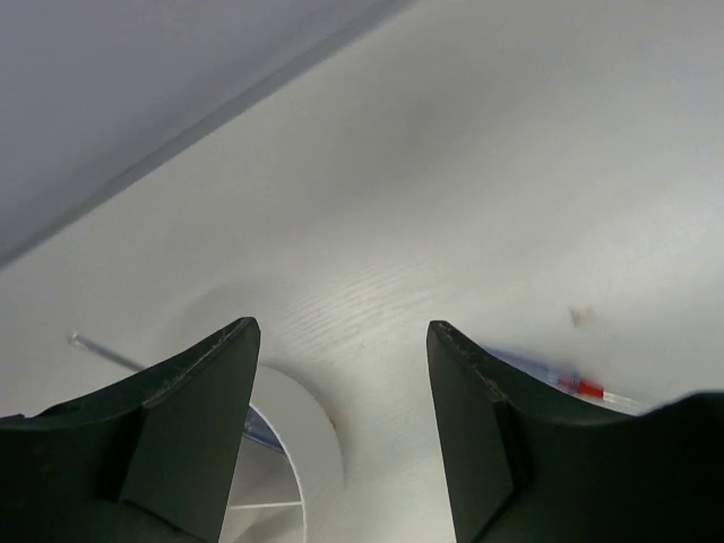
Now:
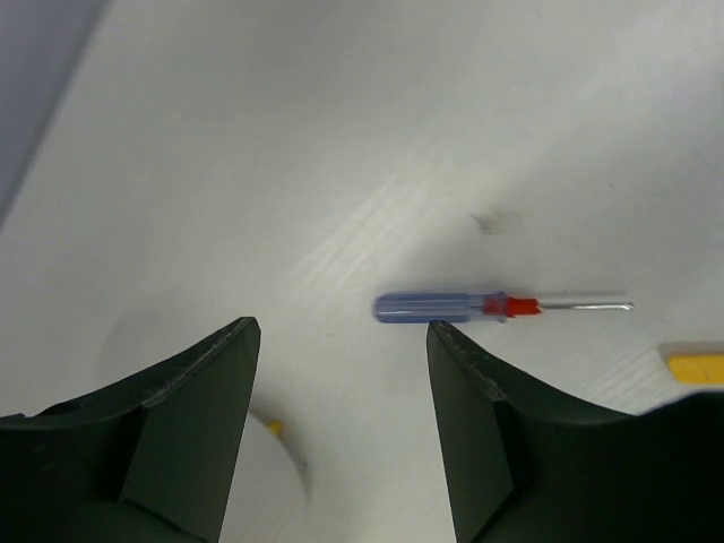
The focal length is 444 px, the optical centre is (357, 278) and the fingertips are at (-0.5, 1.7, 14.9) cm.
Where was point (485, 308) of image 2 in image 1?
[560, 381]
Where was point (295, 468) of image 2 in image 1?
[342, 463]
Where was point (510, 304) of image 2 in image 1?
[582, 384]
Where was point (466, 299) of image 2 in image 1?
[546, 370]
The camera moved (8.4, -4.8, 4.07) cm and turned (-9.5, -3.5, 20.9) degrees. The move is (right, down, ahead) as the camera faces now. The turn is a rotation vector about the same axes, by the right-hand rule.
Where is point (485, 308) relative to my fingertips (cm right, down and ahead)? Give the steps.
Same point in image 1: (560, 381)
Lens distortion: small
Corrected for the turn = (560, 381) rotated by (9.5, 3.5, -20.9) degrees = (602, 224)
Parallax in x = 602 - 485 = 117 px
Pixels from centre = 602 - 357 = 245 px
Depth = (focal length * move right - pixels from centre * move ahead) / parallax = (444 * 8.4 - 245 * 4.07) / 117 = (3729.6 - 997.15) / 117 = 2732.45 / 117 = 23.4 cm
Right of the camera = (x - centre x) * depth / focal length = (485 - 357) * 23.4 / 444 = 6.7 cm
Down from the camera = (y - centre y) * depth / focal length = (308 - 278) * 23.4 / 444 = 1.6 cm
From the fingertips = (right, down, depth) - fingertips = (6.7, 1.6, 23.4) - (-0.5, 1.7, 14.9) = (7.2, -0.1, 8.5) cm
Would the fingertips close on that exact spot? no
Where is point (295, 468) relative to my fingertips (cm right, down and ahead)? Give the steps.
Same point in image 1: (342, 463)
Lens distortion: small
Corrected for the turn = (342, 463) rotated by (9.5, 3.5, -20.9) degrees = (420, 372)
Parallax in x = 420 - 295 = 125 px
Pixels from centre = 420 - 357 = 63 px
Depth = (focal length * move right - pixels from centre * move ahead) / parallax = (444 * 8.4 - 63 * 4.07) / 125 = (3729.6 - 256.41) / 125 = 3473.19 / 125 = 27.8 cm
Right of the camera = (x - centre x) * depth / focal length = (295 - 357) * 27.8 / 444 = -3.9 cm
Down from the camera = (y - centre y) * depth / focal length = (468 - 278) * 27.8 / 444 = 11.9 cm
From the fingertips = (right, down, depth) - fingertips = (-3.9, 11.9, 27.8) - (-0.5, 1.7, 14.9) = (-3.4, 10.2, 12.9) cm
Would the fingertips close on that exact spot? no
